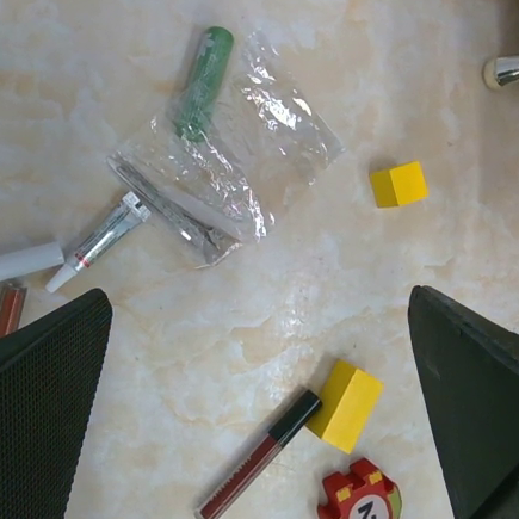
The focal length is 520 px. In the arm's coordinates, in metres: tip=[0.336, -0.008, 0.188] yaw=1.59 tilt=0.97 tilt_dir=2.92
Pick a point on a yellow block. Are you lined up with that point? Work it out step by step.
Yellow block: at (350, 393)
Spot straight below the gripper: (163, 279)
Error right in the image ≈ 0.116 m
Error up in the image ≈ -0.072 m
Image right, in the arm's axes = (cos(yaw), sin(yaw)) = (cos(1.59), sin(1.59)) = (-0.019, 1.000)
Image up, in the arm's axes = (-sin(yaw), cos(yaw)) = (-1.000, -0.019)
Move = error right × image right + error up × image up = 0.116 × (-0.019, 1.000) + (-0.072) × (-1.000, -0.019) = (0.070, 0.117) m
New position = tip + move = (0.336, -0.008) + (0.070, 0.117) = (0.406, 0.109) m
Length of the move = √(0.070² + 0.117²) = 0.136 m
Lined up (within 0.02 m)? 0.136 ≥ 0.02, so no
